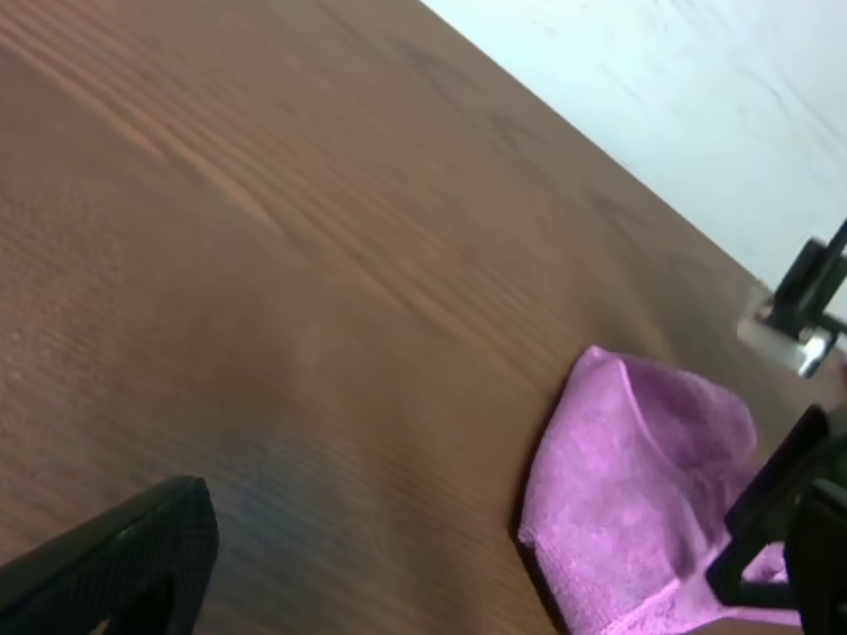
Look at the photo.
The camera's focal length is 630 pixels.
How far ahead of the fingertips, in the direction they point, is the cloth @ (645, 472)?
16.9 centimeters

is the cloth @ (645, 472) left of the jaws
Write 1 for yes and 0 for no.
0

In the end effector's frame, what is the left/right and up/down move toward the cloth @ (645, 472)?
7.6 centimeters to the right, 14.6 centimeters down

